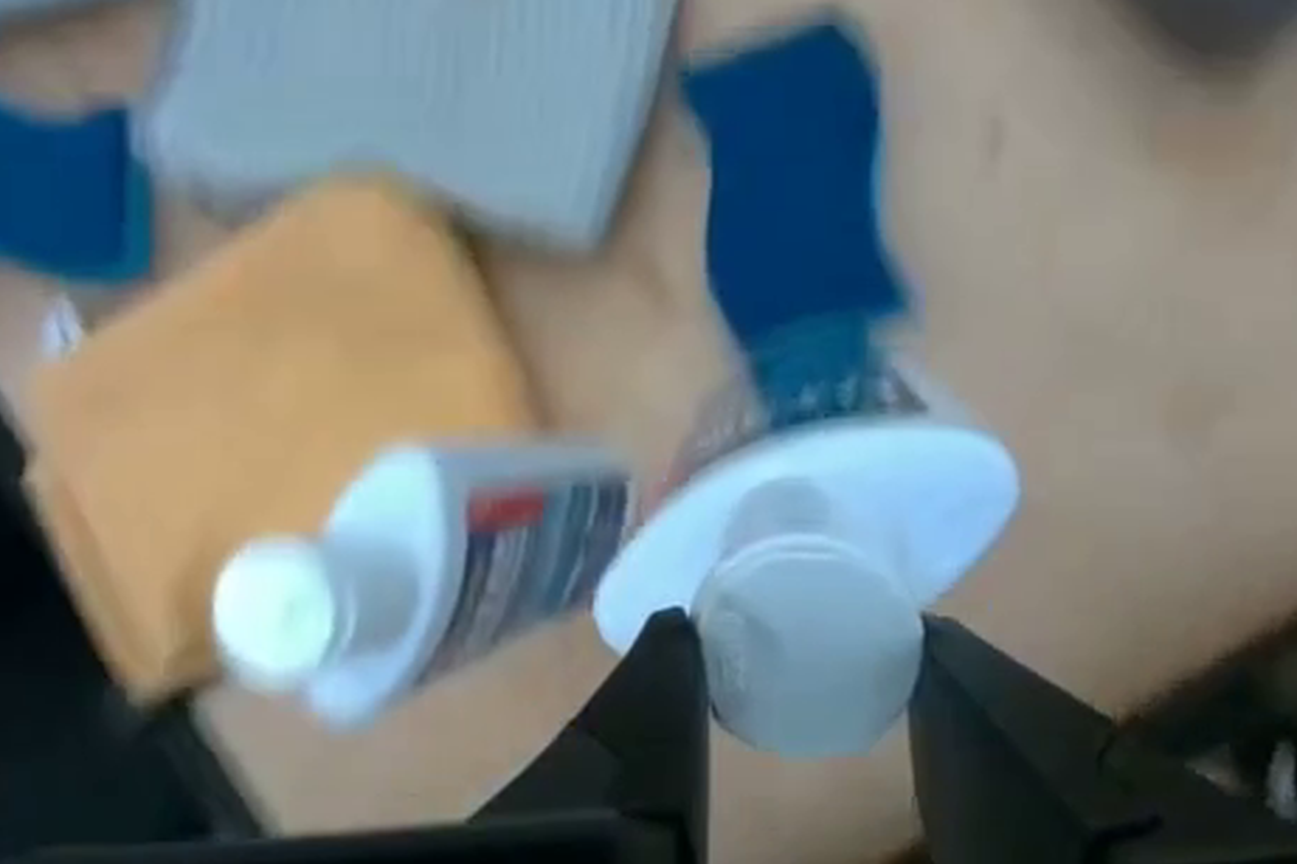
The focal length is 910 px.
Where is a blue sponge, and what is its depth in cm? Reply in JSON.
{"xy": [23, 187], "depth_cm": 37.3}
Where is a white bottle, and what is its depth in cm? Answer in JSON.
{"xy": [462, 550], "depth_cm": 20.9}
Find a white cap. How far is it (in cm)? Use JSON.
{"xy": [806, 614], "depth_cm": 9.9}
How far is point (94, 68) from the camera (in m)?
0.38
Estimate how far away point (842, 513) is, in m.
0.11
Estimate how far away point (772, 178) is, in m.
0.32
